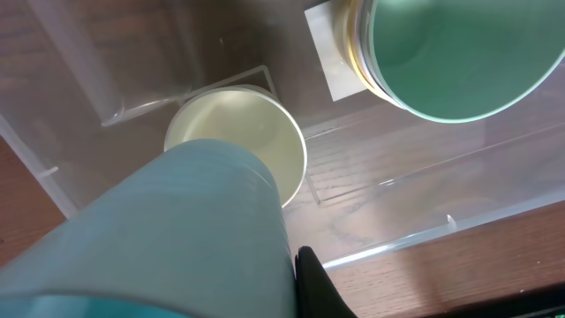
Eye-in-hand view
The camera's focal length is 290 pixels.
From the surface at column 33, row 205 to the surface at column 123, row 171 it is 0.097 m.
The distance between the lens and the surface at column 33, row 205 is 0.266 m.
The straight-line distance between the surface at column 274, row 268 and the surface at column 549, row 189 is 0.331 m.
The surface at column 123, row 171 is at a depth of 0.256 m.
